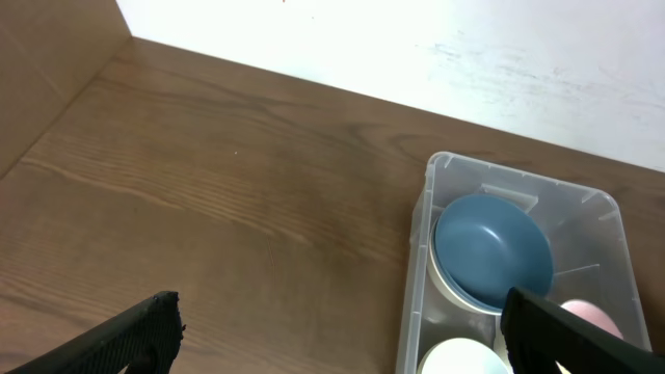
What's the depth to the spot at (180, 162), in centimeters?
58.9cm
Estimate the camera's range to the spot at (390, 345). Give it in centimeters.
47.7cm
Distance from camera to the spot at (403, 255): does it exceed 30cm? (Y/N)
Y
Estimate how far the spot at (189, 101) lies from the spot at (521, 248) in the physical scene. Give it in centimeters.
64.0cm
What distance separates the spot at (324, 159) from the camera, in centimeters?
62.6cm
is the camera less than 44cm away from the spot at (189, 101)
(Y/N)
N
